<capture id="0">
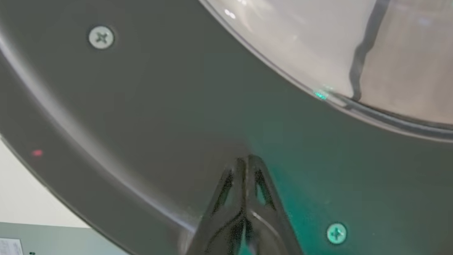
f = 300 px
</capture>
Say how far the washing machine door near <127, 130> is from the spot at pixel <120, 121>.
0.4 cm

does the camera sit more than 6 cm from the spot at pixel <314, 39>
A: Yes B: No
A

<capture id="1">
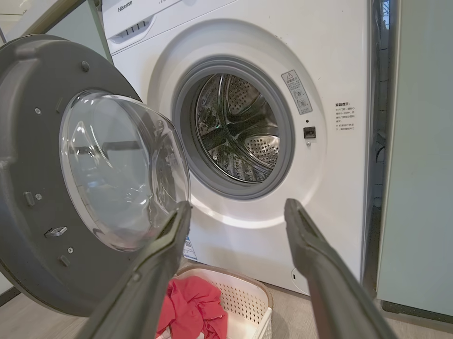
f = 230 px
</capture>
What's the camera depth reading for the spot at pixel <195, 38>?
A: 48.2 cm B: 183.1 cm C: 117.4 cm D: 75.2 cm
A

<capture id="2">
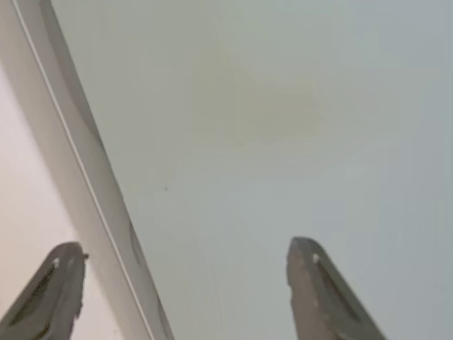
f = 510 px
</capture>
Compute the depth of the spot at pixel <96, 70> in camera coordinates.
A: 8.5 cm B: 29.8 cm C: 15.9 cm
B

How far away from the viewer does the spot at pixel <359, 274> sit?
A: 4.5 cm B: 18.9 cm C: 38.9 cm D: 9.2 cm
C

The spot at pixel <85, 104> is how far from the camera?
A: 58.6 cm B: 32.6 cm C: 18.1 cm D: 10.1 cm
B

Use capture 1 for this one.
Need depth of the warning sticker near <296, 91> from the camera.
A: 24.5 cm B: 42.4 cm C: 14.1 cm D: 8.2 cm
B

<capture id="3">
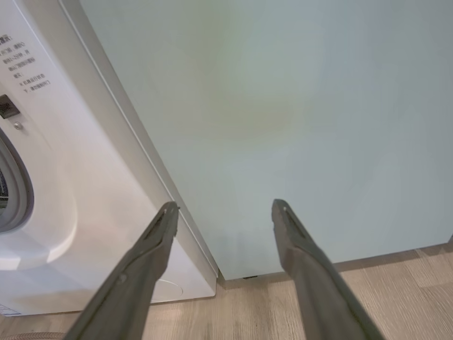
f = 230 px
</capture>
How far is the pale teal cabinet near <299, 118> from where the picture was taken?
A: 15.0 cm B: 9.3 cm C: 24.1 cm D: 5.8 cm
C

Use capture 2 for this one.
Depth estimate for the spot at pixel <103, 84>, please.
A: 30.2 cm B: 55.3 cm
A

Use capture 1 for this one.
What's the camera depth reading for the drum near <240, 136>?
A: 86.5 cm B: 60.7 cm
A

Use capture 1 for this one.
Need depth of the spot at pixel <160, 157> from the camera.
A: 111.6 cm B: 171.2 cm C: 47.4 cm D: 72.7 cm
C

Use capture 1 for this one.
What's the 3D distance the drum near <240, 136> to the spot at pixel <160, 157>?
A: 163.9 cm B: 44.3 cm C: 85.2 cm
B

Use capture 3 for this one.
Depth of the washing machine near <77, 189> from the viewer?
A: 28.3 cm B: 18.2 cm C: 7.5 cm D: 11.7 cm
A

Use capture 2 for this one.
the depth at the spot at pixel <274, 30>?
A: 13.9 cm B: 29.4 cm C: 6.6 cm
B

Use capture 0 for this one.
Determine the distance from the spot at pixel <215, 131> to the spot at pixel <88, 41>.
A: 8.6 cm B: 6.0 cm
B

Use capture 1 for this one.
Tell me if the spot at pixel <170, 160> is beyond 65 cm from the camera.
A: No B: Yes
A

